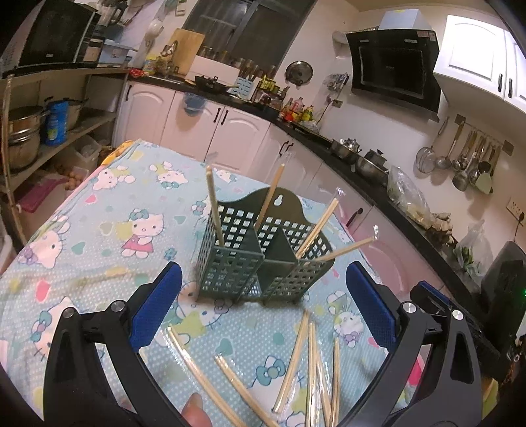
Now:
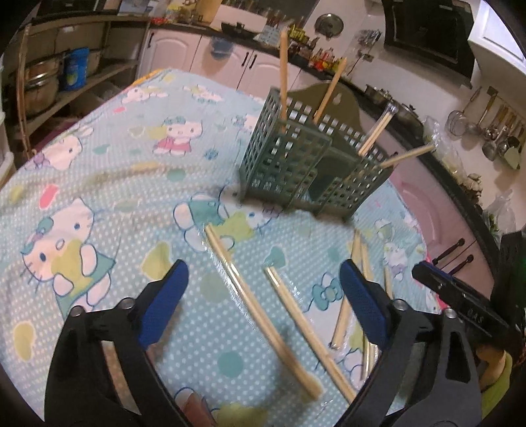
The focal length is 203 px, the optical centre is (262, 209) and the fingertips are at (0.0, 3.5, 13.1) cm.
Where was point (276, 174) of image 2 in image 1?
[221, 281]
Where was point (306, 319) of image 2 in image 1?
[249, 393]
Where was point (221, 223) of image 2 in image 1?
[179, 323]
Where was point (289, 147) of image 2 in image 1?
[227, 264]
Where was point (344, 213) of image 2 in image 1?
[292, 298]
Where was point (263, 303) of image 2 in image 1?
[214, 382]
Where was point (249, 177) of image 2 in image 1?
[198, 284]
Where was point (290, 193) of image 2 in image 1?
[236, 292]
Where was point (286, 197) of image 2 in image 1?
[234, 294]
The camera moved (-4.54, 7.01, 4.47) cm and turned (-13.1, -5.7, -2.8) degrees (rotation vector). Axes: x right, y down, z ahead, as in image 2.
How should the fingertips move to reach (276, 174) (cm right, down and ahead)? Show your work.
Match in image 1: (221, 281)
Lens distortion: too large to triangulate
Depth ≈ 21.8 cm
Right of the camera = (x - centre x) · depth / focal length = (276 - 262) · 21.8 / 203 = 1.5 cm
Down from the camera = (y - centre y) · depth / focal length = (174 - 209) · 21.8 / 203 = -3.8 cm
Offset = (right, down, depth) - fingertips = (1.5, -3.8, 21.8) - (0.0, 3.5, 13.1) = (1.5, -7.3, 8.7) cm
Between the fingers? no
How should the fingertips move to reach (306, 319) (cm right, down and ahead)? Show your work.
Match in image 1: (249, 393)
Lens distortion: too large to triangulate
Depth ≈ 16.2 cm
Right of the camera ≈ 4.0 cm
Down from the camera ≈ 10.0 cm
Offset = (right, down, depth) - fingertips = (4.0, 10.0, 16.2) - (0.0, 3.5, 13.1) = (4.0, 6.5, 3.1) cm
Between the fingers? no
